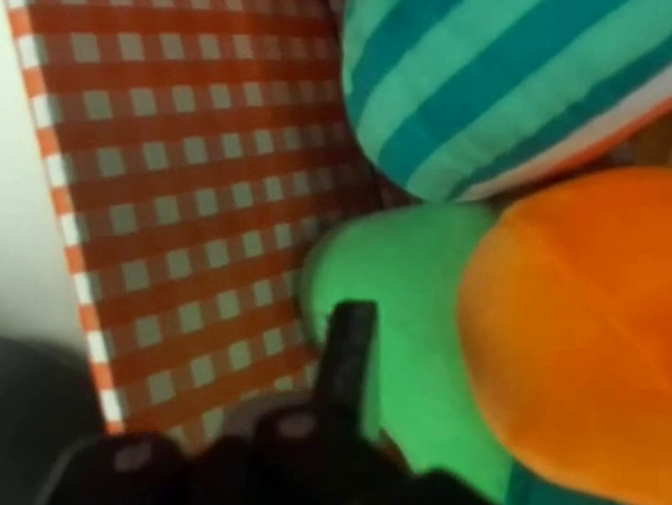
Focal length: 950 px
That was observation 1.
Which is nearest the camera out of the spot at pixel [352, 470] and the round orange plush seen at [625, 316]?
spot at pixel [352, 470]
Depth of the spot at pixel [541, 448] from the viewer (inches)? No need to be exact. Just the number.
6
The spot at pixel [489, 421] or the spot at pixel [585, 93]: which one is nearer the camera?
spot at pixel [585, 93]
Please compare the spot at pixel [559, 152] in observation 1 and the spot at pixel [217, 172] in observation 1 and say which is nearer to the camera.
spot at pixel [559, 152] in observation 1
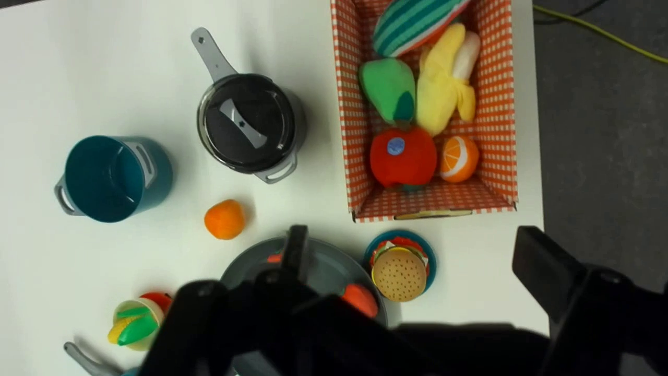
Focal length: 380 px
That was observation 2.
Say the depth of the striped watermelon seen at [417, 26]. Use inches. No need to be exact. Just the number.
15
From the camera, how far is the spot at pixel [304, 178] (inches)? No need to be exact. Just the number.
21
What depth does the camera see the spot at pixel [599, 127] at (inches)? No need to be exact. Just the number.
46
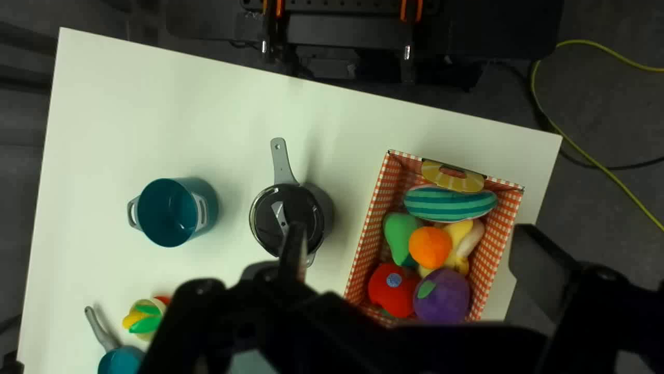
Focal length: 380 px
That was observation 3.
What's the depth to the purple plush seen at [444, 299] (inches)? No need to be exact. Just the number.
19
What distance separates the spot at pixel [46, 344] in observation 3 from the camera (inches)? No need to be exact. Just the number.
32
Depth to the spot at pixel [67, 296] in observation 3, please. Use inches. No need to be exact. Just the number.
31
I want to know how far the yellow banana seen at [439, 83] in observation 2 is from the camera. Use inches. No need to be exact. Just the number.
17
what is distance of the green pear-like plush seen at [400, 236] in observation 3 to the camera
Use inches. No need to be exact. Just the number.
22
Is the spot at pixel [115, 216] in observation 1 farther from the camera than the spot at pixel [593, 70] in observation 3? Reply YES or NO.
NO
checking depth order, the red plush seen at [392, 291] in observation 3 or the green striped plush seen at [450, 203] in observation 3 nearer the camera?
green striped plush
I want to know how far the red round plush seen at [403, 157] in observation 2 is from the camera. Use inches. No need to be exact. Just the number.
17
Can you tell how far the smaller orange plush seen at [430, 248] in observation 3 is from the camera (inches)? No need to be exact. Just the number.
20
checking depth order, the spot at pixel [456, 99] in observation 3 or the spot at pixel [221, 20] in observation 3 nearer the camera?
spot at pixel [221, 20] in observation 3
